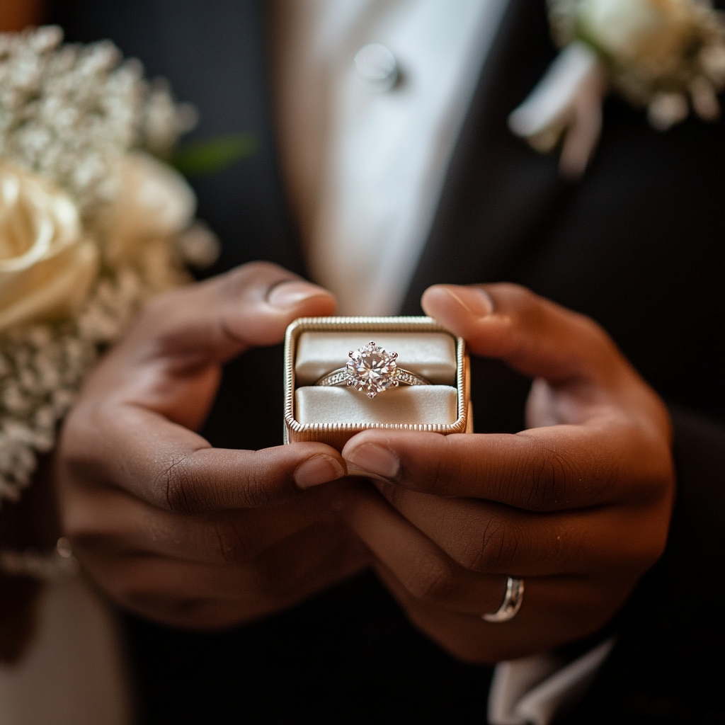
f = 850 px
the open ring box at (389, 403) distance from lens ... 9.2 in
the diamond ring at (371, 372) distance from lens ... 9.1 in
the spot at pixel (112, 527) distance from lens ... 11.0 in
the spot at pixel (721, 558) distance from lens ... 11.9 in
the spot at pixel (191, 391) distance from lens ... 12.1 in
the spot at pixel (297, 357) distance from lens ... 9.5 in
